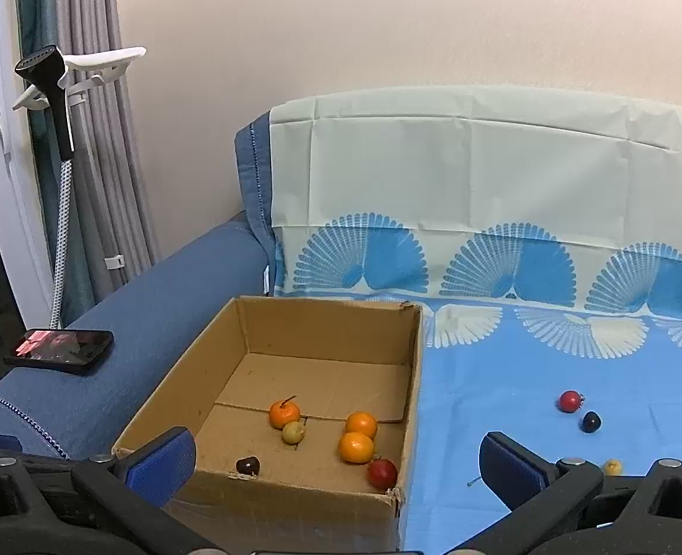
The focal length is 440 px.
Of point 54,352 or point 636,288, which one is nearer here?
point 54,352

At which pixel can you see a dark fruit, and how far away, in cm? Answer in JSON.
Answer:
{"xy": [590, 421], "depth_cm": 50.5}

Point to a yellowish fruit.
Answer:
[612, 467]

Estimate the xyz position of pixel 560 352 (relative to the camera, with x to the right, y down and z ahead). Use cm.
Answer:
(37.5, 11.9, 68.0)

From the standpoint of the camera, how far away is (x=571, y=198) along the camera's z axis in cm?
75.4

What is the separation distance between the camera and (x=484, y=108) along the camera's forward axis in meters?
0.77

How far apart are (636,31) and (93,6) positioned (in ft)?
4.40

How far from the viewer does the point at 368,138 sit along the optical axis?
83.3 cm

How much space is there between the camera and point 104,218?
93.4 cm

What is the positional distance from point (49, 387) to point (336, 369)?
0.41 metres

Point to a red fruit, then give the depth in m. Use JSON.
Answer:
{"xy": [569, 401], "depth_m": 0.547}

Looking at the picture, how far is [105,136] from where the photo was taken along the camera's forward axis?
1.02 metres

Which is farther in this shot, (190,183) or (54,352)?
(190,183)

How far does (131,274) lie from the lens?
113.9 centimetres

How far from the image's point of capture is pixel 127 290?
65.6cm

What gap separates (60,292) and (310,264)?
1.858 ft

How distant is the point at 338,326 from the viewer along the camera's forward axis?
651 mm

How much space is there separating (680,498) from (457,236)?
2.577 ft

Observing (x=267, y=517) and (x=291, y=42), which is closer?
(x=267, y=517)

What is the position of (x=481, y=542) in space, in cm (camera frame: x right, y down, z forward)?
(2.3, 4.1, 5.8)
